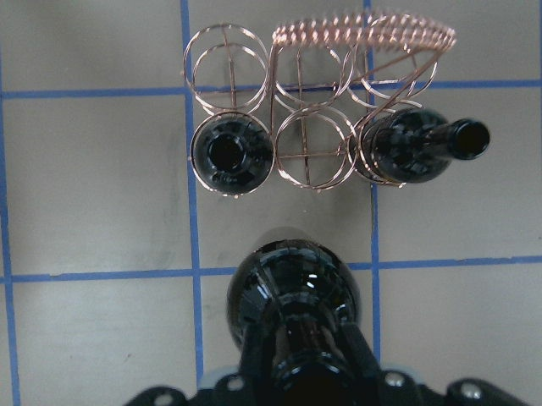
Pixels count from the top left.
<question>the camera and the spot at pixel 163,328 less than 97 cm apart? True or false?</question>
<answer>True.</answer>
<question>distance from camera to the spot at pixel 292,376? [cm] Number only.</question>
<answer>11.5</answer>
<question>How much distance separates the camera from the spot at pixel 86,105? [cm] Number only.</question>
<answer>50.2</answer>
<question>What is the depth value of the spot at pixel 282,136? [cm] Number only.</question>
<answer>51.2</answer>
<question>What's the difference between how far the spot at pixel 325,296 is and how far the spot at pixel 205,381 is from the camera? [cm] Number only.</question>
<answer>7.4</answer>
